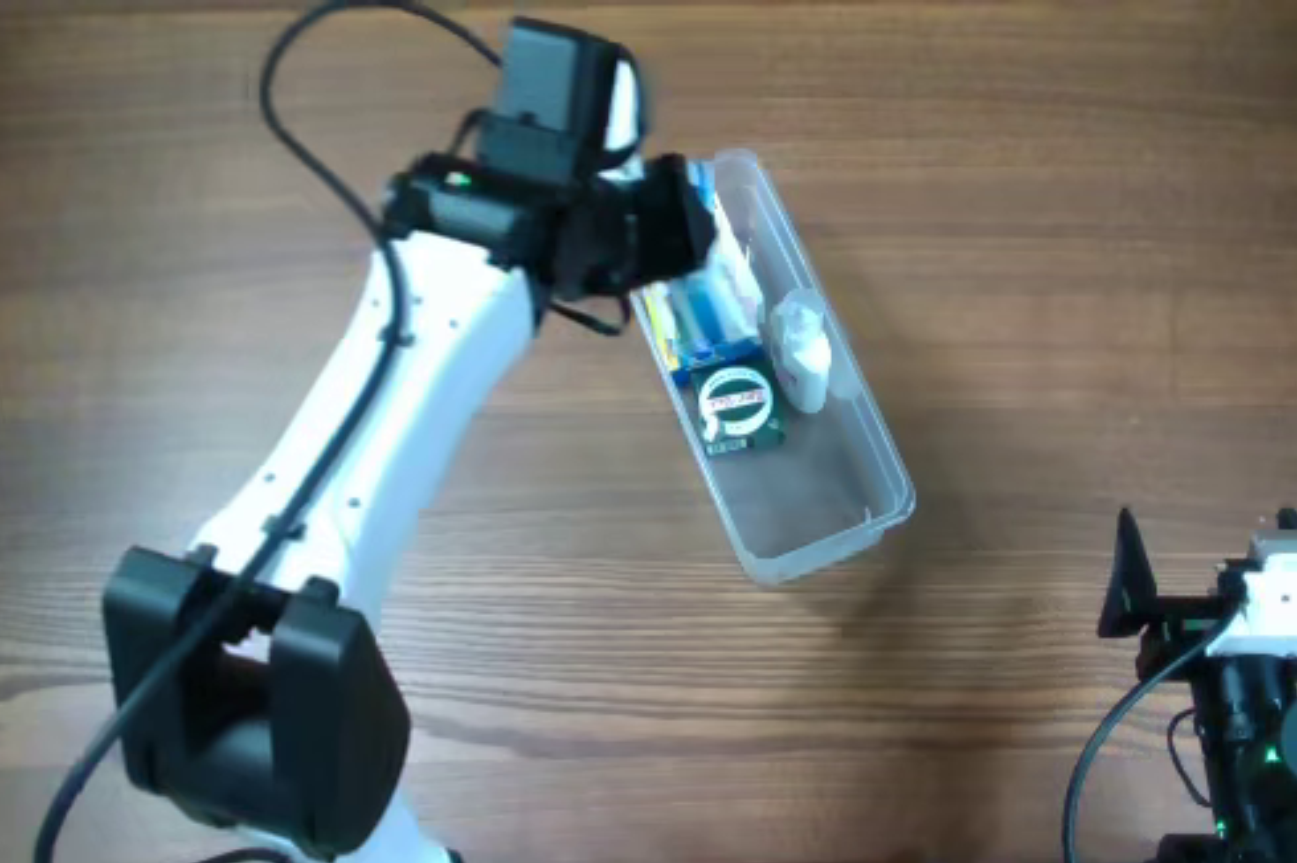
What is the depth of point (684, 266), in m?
0.701
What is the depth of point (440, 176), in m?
0.549
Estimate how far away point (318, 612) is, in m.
0.426
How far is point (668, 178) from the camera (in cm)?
69.7
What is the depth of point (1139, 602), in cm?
69.0
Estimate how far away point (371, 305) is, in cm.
50.9
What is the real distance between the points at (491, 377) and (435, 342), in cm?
4.6
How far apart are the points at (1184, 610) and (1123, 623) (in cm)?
3.9
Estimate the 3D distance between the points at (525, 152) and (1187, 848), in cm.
53.3
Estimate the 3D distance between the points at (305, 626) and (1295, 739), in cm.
45.2
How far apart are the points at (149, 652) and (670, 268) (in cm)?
36.9
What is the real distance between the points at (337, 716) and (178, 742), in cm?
7.5
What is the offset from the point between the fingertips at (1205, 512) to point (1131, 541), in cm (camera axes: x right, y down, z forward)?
-5.6, 1.7, -3.0
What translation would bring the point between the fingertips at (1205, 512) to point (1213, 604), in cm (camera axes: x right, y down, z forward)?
-2.1, 5.1, -6.9
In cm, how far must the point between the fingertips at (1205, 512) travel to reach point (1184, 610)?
9.6
